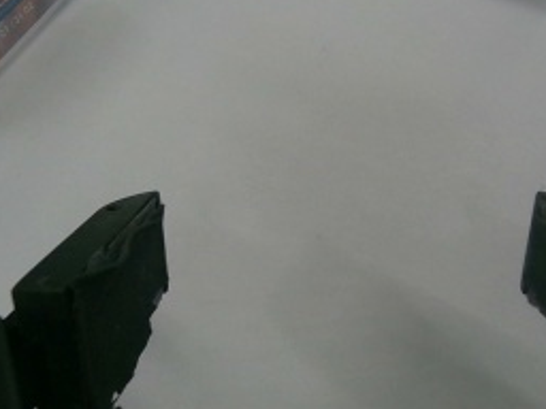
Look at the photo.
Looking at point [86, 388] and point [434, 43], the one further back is point [434, 43].
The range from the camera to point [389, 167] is 16.1 cm.
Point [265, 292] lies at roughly 14.5 cm from the camera.
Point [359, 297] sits 14.2 cm from the camera.
